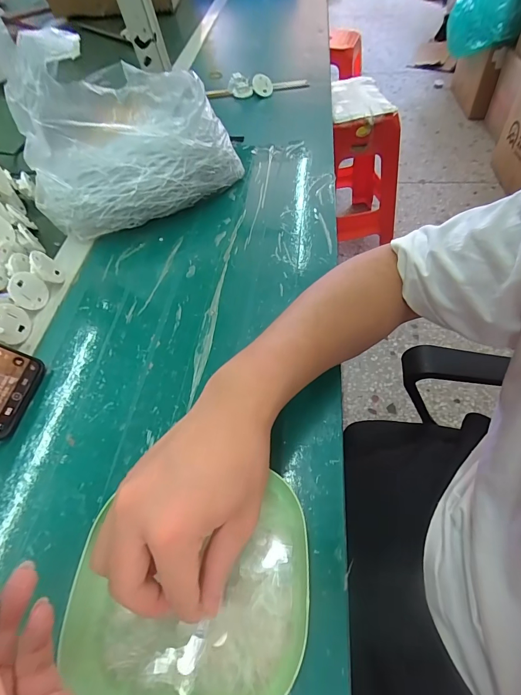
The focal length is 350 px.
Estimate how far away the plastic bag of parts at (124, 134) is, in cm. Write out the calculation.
Opposite edges: (23, 159), (240, 159)
Actual size ≈ 25.3 cm
Size in pixels = 240 - 23 = 217 px
Distance = focal length * actual size / size in pixels = 350 * 25.3 / 217 = 40.8 cm
